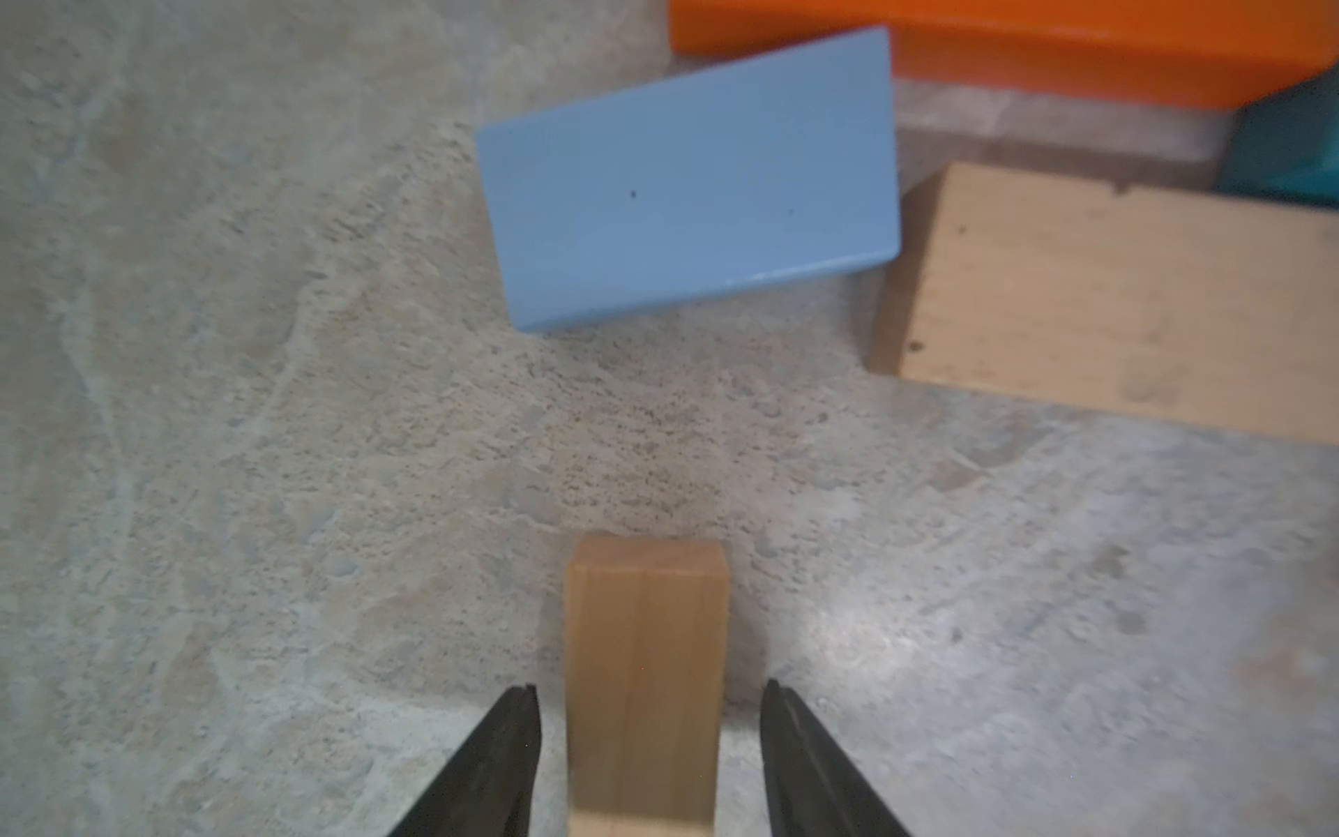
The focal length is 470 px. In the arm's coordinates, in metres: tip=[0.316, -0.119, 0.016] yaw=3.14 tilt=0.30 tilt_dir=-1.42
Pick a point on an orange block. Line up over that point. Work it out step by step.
Orange block: at (1192, 54)
Spot straight below the gripper: (651, 702)
Gap right in the picture ≈ 0.073 m
Gap up in the picture ≈ 0.101 m
Picture right, in the arm's axes = (cos(yaw), sin(yaw)) = (cos(3.14), sin(3.14)) = (-1.000, 0.002)
Picture up, in the arm's axes = (-sin(yaw), cos(yaw)) = (-0.002, -1.000)
Move = gap right × picture right + gap up × picture up = 0.073 × (-1.000, 0.002) + 0.101 × (-0.002, -1.000) = (-0.073, -0.101) m
New position = tip + move = (0.316, -0.119) + (-0.073, -0.101) = (0.243, -0.220) m
Length of the move = √((-0.073)² + (-0.101)²) = 0.125 m
Lined up to begin with (within 0.02 m)? 0.125 ≥ 0.02, so no
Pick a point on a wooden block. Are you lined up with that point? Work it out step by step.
Wooden block: at (1076, 291)
Spot straight below the gripper: (651, 702)
Gap right in the picture ≈ 0.063 m
Gap up in the picture ≈ 0.073 m
Picture right, in the arm's axes = (cos(yaw), sin(yaw)) = (cos(3.14), sin(3.14)) = (-1.000, 0.002)
Picture up, in the arm's axes = (-sin(yaw), cos(yaw)) = (-0.002, -1.000)
Move = gap right × picture right + gap up × picture up = 0.063 × (-1.000, 0.002) + 0.073 × (-0.002, -1.000) = (-0.063, -0.073) m
New position = tip + move = (0.316, -0.119) + (-0.063, -0.073) = (0.253, -0.192) m
Length of the move = √((-0.063)² + (-0.073)²) = 0.096 m
Lined up (within 0.02 m)? 0.096 ≥ 0.02, so no
